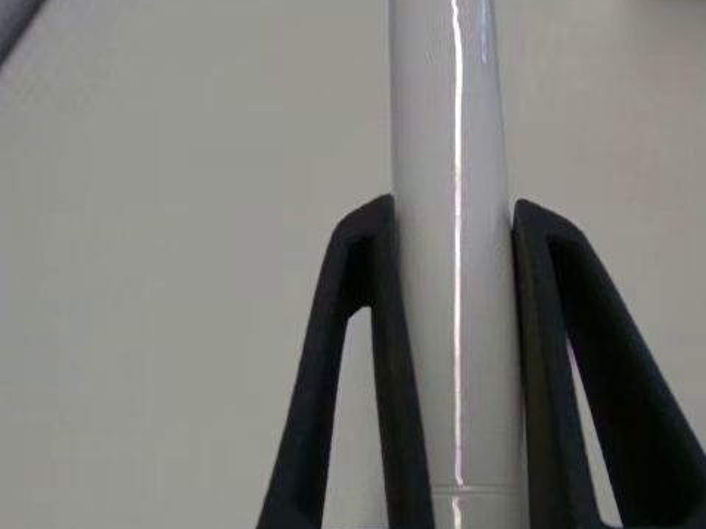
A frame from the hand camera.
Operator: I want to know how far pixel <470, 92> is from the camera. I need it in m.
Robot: 0.135
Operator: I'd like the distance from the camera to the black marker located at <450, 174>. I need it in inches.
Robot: 5.1
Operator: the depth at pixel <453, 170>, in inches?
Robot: 5.1
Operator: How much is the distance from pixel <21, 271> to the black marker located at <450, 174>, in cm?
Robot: 13.4
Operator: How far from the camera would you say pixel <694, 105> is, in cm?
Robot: 23.2
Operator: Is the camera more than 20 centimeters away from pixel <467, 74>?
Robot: Nope.
